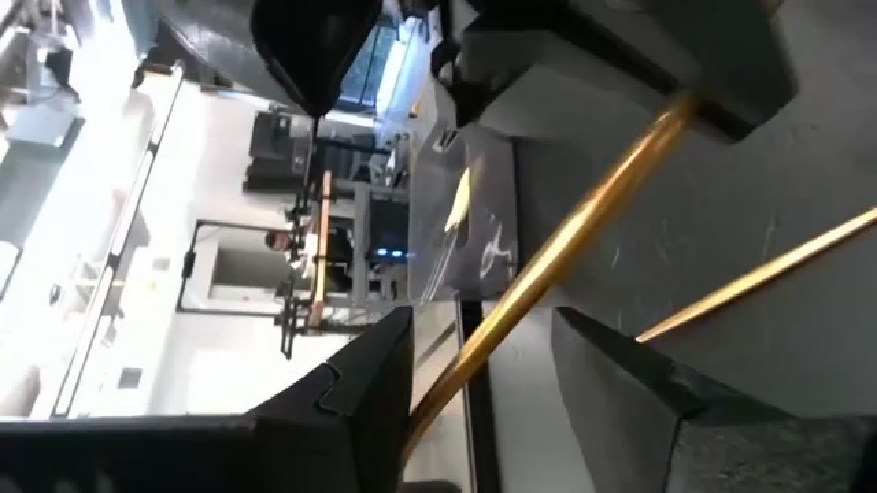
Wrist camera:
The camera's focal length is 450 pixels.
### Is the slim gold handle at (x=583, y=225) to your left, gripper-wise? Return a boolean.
False

